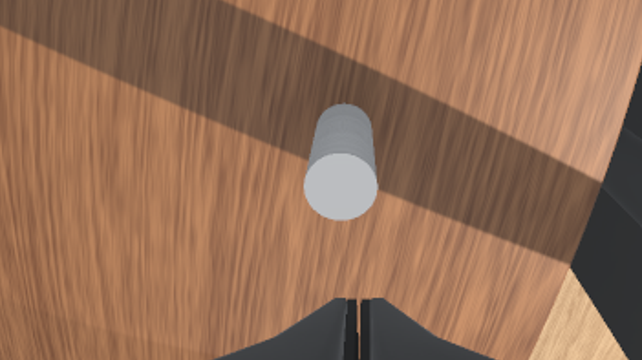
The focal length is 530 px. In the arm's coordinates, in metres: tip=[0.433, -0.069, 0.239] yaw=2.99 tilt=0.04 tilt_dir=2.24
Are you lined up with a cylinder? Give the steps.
Cylinder: at (341, 165)
Going straight down, the gripper lands at: (356, 105)
Error right in the image ≈ -0.006 m
Error up in the image ≈ -0.005 m
Image right, in the arm's axes = (cos(yaw), sin(yaw)) = (cos(2.99), sin(2.99)) = (-0.989, 0.151)
Image up, in the arm's axes = (-sin(yaw), cos(yaw)) = (-0.151, -0.989)
Move = error right · image right + error up · image up = -0.006 · (-0.989, 0.151) + (-0.005) · (-0.151, -0.989) = (0.007, 0.004) m
Target = tip + move = (0.433, -0.069) + (0.007, 0.004) = (0.440, -0.065) m
Distance to move = √(0.007² + 0.004²) = 0.008 m
Lined up (within 0.02 m)? 0.008 < 0.02, so yes
